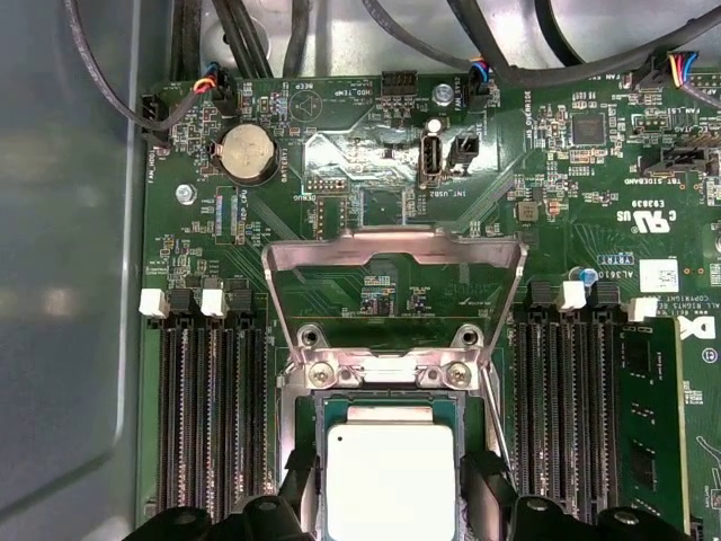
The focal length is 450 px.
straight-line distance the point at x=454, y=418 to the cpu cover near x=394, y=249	6.0 centimetres.
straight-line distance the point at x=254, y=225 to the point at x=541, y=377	11.4 centimetres.
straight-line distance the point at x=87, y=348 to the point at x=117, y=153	6.7 centimetres.
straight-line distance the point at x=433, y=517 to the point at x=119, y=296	13.0 centimetres.
